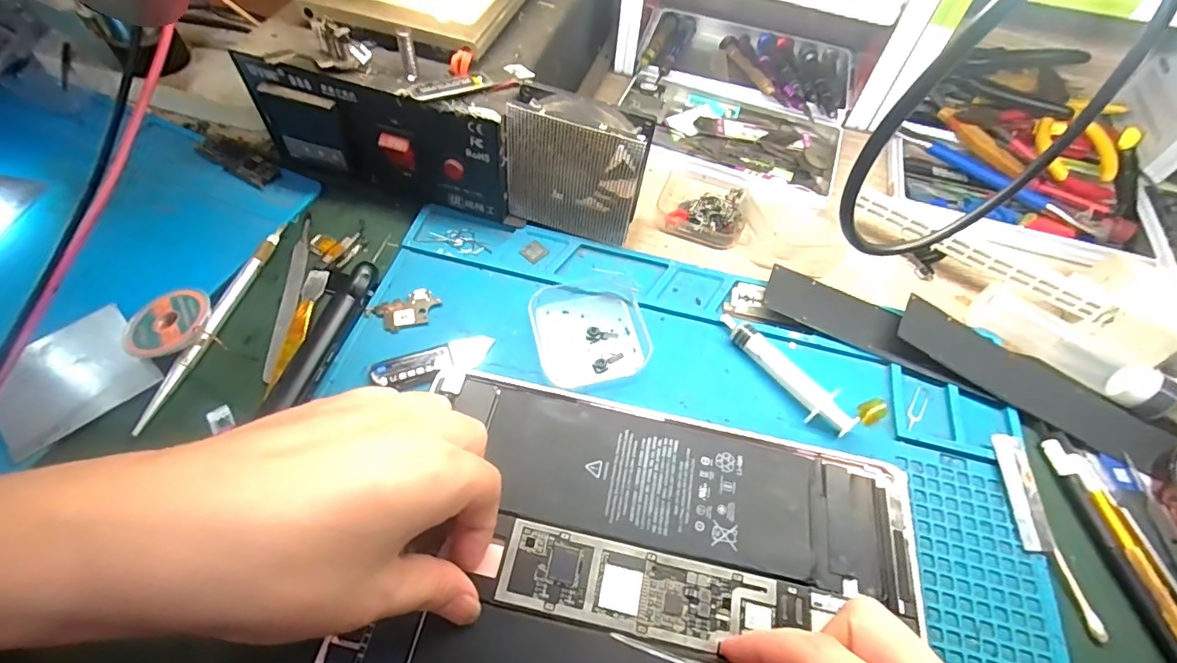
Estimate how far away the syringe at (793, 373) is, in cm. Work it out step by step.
Edge pixels: (724, 313), (846, 434)
True span ≈ 9.7 cm
Span in the image = sqrt((846 - 724)^2 + (434 - 313)^2) = 172 px
Focal length ≈ 530 px
Distance from the camera = focal length * true span / span in the image = 530 * 9.7 / 172 = 29.9 cm
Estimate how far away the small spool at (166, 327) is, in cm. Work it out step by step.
Edge pixels: (122, 343), (211, 307)
True span ≈ 5.1 cm
Span in the image = sqrt((211 - 122)^2 + (343 - 307)^2) = 96 px
Distance from the camera = focal length * true span / span in the image = 530 * 5.1 / 96 = 28.2 cm
